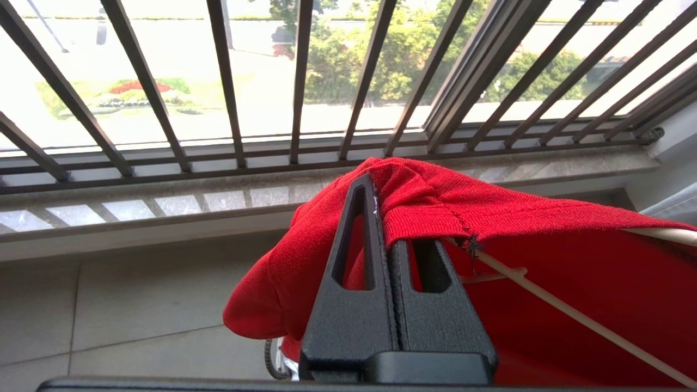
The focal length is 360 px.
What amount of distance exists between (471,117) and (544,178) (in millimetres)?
375

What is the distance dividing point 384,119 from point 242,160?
37.7 centimetres

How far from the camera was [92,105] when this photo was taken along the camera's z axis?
2.261 feet

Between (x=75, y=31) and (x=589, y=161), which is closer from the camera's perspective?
(x=75, y=31)

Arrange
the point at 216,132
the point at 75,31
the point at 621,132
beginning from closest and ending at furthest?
the point at 75,31, the point at 216,132, the point at 621,132

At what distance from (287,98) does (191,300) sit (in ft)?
2.278

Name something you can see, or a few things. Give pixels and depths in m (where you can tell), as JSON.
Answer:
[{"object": "garment", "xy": [490, 213]}, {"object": "floor tiles", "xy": [109, 305], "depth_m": 1.026}]

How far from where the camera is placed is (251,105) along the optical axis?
778 mm

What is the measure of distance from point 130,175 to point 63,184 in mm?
140

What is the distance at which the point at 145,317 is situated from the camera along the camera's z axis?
1.029m

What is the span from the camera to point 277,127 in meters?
0.871

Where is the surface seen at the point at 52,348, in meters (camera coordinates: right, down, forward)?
(-0.812, 0.415, 0.963)

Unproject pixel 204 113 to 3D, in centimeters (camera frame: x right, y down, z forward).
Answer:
(-31.3, -18.6, 77.2)

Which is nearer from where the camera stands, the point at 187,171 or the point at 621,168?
the point at 187,171

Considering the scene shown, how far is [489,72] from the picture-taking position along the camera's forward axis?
73.1 cm

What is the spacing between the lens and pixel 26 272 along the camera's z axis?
40.27 inches

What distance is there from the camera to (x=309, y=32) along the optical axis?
1.950 ft

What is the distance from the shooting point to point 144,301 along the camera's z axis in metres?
1.044
